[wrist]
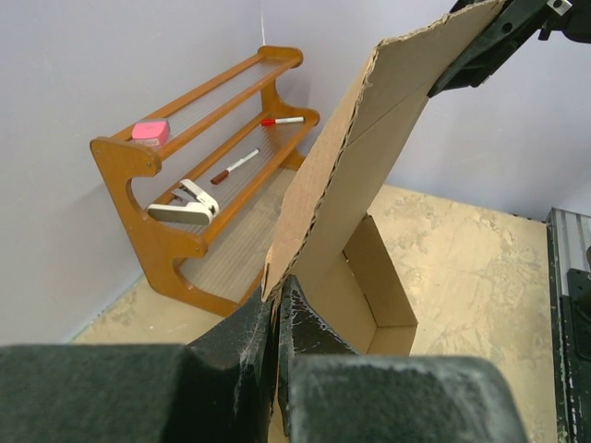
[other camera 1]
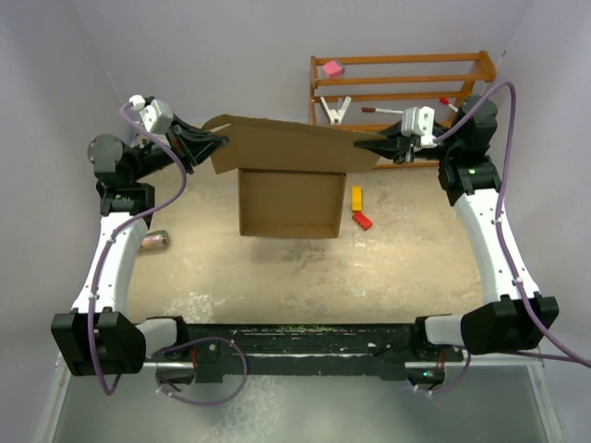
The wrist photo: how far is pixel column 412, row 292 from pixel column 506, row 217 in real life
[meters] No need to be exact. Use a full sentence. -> distance from pixel column 506, row 217 to pixel column 412, row 292 is roughly 0.34 m
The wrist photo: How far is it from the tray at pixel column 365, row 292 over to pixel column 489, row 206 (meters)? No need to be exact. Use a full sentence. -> The vector from the tray at pixel column 365, row 292 to pixel column 489, row 206 has a length of 0.56 m.
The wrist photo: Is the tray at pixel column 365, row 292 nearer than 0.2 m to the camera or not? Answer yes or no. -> No
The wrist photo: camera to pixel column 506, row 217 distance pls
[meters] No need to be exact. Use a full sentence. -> In camera coordinates, pixel column 506, row 217 has a depth of 0.81 m.
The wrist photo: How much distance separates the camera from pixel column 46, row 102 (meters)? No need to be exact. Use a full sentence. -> As far as I can tell, pixel column 46, row 102 is 0.47 m from the camera.
